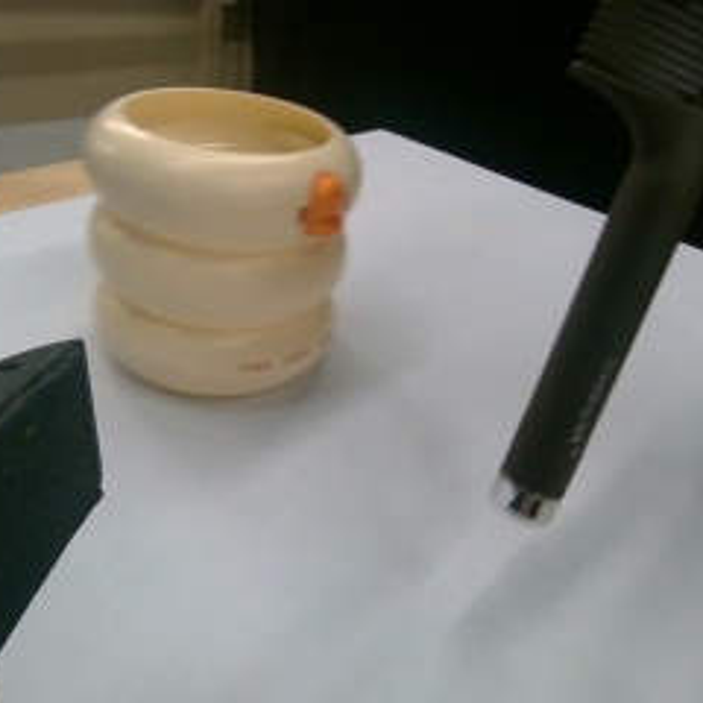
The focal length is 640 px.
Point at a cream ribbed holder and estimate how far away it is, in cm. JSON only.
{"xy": [224, 168], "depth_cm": 20.6}
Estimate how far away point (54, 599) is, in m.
0.180
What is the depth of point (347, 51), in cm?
117.3
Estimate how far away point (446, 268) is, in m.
0.391
